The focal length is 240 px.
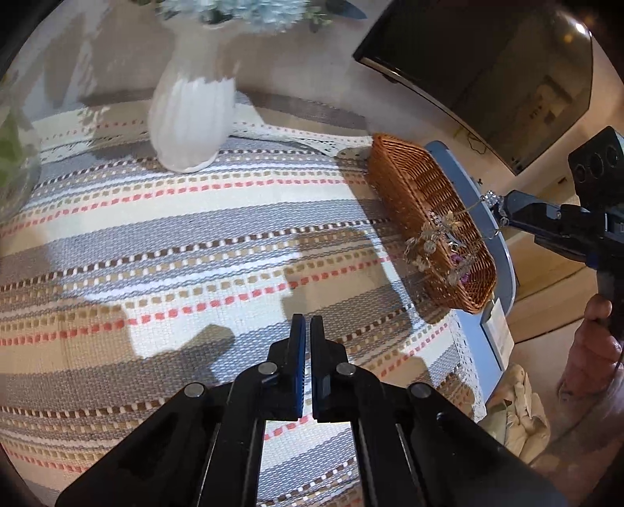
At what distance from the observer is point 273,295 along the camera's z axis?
8.66 inches

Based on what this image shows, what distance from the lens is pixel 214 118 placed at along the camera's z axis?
178 millimetres

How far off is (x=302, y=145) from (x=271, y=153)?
0.061m

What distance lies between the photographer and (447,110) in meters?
0.285

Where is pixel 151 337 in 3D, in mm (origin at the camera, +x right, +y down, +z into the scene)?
(-128, 63, 157)

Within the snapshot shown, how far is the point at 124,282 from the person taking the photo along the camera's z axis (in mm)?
162

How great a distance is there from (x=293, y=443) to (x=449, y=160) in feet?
1.926

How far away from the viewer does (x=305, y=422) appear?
0.179m

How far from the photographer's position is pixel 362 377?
0.073 metres

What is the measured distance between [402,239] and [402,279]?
6.8 cm

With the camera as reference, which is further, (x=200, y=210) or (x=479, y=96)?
(x=479, y=96)

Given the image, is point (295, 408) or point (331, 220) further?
point (331, 220)

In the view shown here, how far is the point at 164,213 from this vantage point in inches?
7.99

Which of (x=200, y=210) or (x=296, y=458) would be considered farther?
(x=200, y=210)

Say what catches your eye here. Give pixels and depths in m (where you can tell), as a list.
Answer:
- bracelet [436,233]
- basket [394,175]: 0.286 m
- dark monitor [487,66]

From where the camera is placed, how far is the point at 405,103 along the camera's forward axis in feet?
1.282

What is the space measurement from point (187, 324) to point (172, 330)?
0.014 m

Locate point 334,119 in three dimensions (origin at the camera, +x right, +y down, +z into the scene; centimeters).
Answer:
(4.2, -24.0, 36.2)
